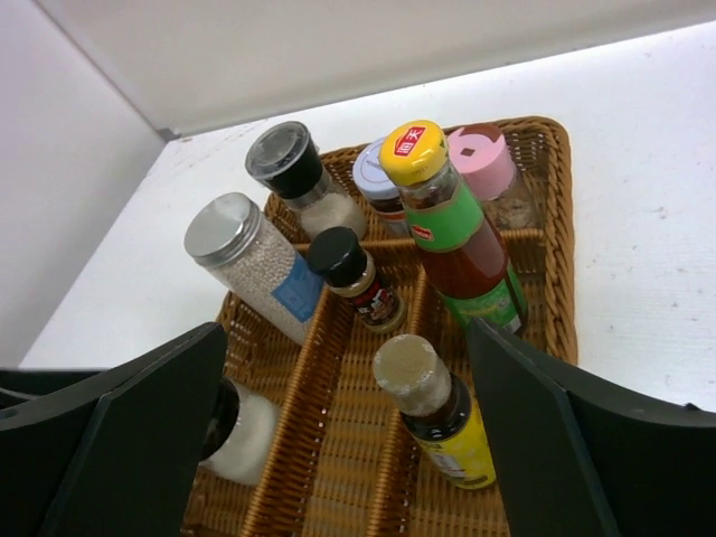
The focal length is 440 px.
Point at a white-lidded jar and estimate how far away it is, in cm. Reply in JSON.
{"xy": [229, 239], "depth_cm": 29.4}
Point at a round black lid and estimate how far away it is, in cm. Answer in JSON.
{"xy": [337, 257], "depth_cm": 30.5}
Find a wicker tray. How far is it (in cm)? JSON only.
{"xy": [347, 472], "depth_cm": 32.7}
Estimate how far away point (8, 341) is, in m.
0.656
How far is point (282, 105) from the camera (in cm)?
74.2
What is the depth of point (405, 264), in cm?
38.7
